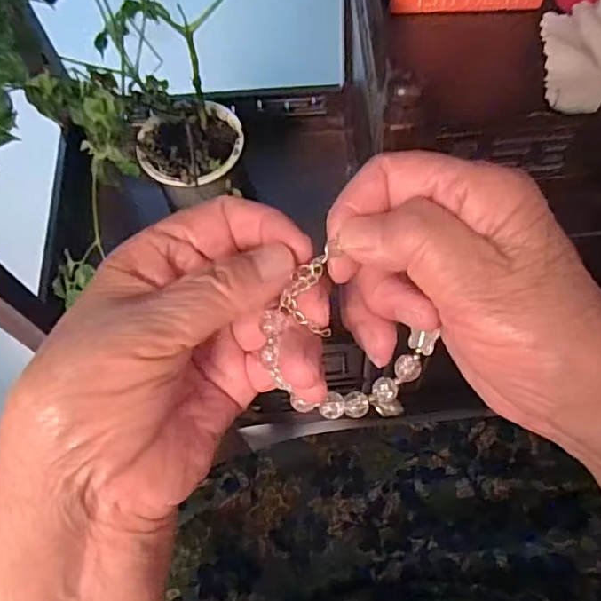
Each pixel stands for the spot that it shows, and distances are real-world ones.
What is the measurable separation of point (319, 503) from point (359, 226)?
1.177 feet

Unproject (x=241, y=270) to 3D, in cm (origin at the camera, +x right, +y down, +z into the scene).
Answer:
(-1.9, -0.8, 18.9)

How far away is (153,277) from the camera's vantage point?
0.646ft

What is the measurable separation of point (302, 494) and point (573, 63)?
1.349ft

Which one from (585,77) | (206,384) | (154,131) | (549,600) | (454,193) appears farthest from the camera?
(154,131)

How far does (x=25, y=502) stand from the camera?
164 millimetres

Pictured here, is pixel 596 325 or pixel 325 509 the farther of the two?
pixel 325 509

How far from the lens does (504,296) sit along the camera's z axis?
0.17m

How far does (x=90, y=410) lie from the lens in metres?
0.16

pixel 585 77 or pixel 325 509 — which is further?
pixel 325 509

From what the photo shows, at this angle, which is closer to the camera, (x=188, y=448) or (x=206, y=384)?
(x=188, y=448)

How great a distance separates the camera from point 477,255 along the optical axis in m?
0.17

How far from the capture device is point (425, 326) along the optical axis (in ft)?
0.61

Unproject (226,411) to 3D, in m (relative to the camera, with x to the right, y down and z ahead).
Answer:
(-0.027, 0.044, 0.210)

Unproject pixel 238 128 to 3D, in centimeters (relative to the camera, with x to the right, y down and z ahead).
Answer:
(-6.1, -17.0, 60.4)

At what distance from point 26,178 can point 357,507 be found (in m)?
0.50

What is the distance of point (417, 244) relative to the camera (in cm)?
17.5

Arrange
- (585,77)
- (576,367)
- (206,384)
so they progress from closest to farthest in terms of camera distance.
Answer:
(576,367) < (206,384) < (585,77)

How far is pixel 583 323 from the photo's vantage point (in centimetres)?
16.1

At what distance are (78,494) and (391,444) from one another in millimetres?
375

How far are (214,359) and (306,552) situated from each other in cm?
30.3

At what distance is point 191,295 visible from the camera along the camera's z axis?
0.590 feet

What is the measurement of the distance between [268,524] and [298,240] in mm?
334
